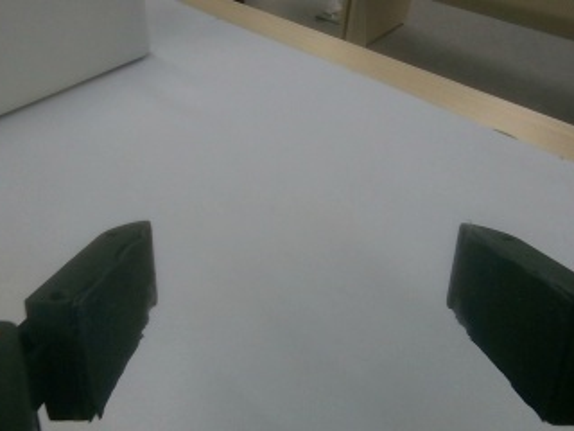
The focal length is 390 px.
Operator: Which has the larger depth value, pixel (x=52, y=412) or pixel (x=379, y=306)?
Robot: Pixel (x=379, y=306).
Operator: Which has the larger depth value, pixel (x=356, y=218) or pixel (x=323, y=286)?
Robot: Pixel (x=356, y=218).
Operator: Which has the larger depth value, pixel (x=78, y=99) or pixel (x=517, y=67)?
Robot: Pixel (x=517, y=67).
